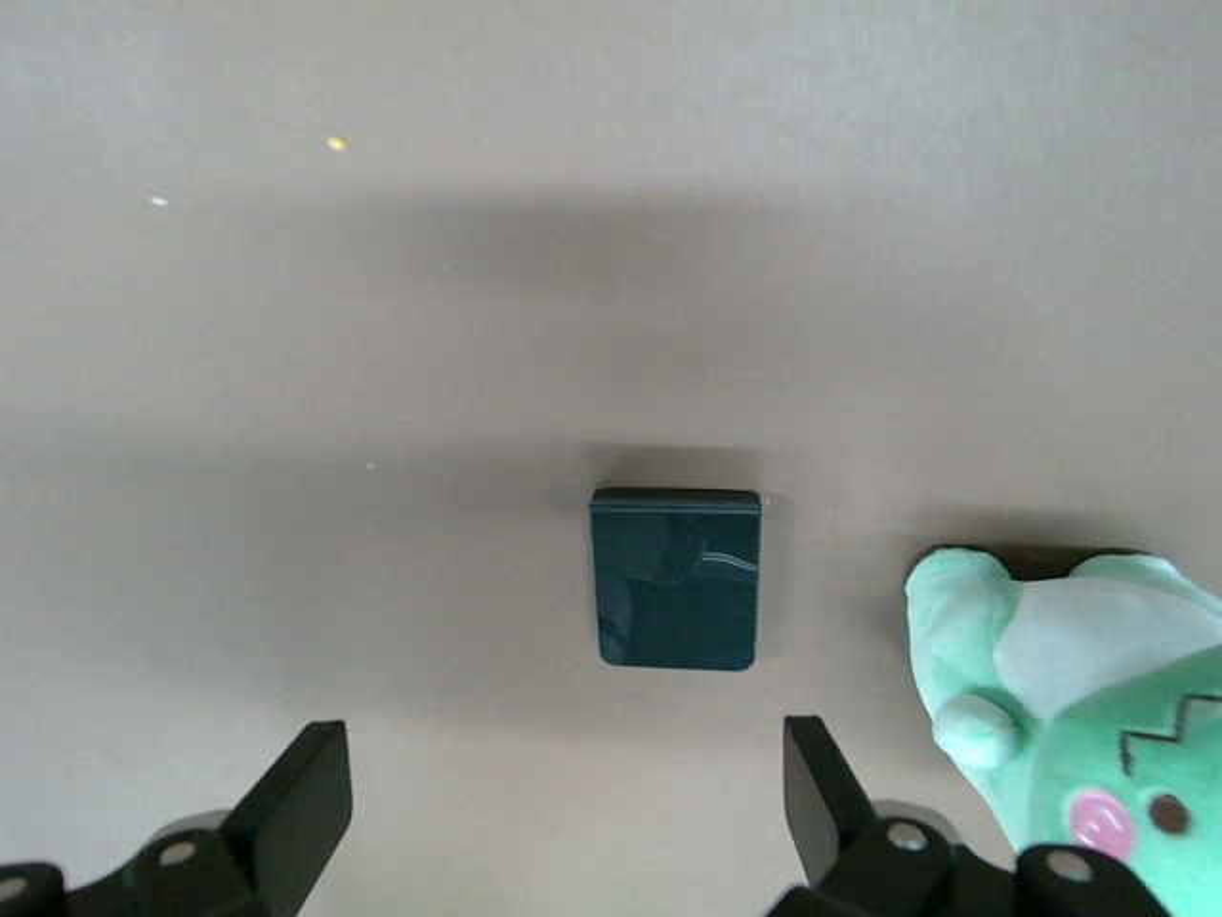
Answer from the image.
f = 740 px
object width the black phone: 7 centimetres
the green plush toy distance to camera: 20 centimetres
depth at the black phone: 32 centimetres
